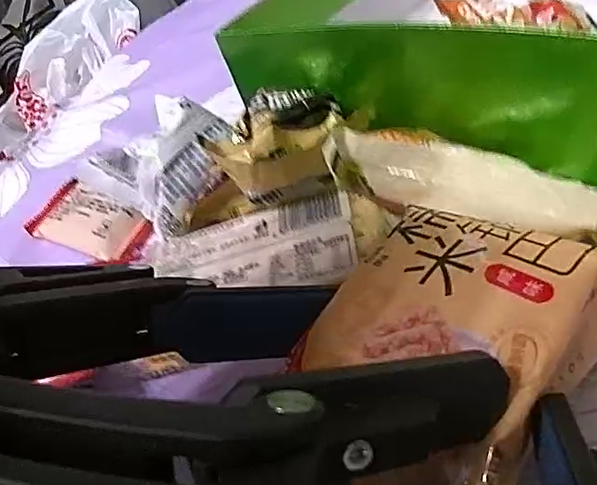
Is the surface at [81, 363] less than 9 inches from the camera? yes
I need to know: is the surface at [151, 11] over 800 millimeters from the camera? yes
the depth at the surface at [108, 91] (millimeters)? Roughly 427 millimeters.
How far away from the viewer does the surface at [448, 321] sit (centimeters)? Approximately 11.3 centimeters.
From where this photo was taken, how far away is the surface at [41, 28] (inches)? About 80.2 inches from the camera.
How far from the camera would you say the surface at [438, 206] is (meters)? Close to 0.136 meters.
